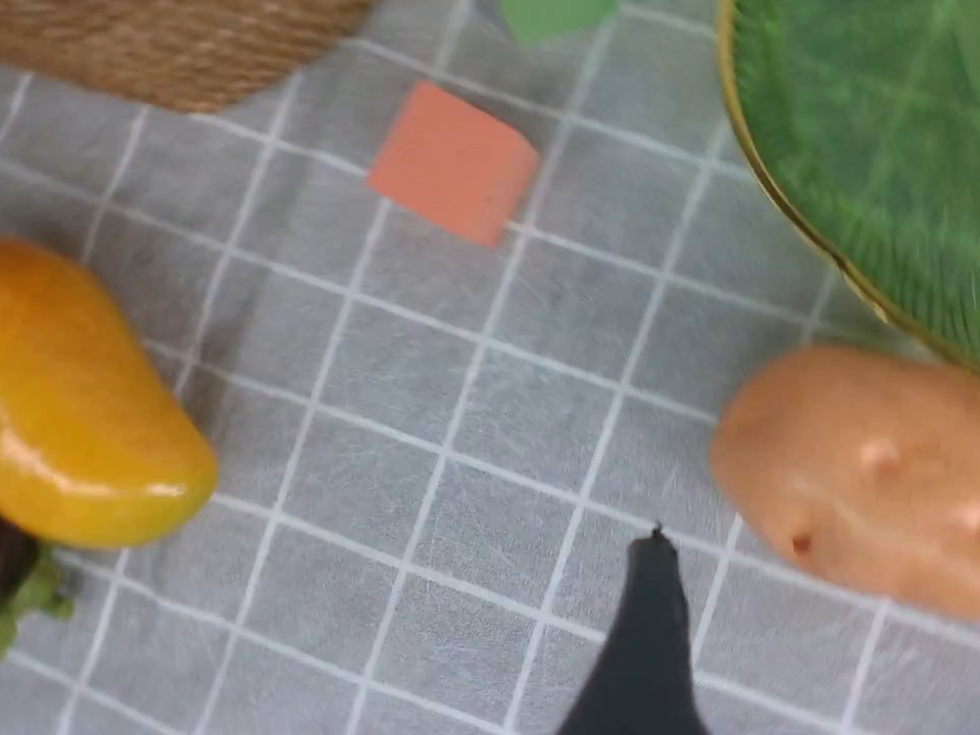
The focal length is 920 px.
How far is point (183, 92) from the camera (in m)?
0.307
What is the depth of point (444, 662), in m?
0.306
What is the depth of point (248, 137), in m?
0.328
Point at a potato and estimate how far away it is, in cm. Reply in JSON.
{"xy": [894, 476], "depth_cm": 22.7}
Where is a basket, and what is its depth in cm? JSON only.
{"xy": [183, 54], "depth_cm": 28.2}
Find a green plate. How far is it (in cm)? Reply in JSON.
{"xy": [959, 126], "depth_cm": 28.7}
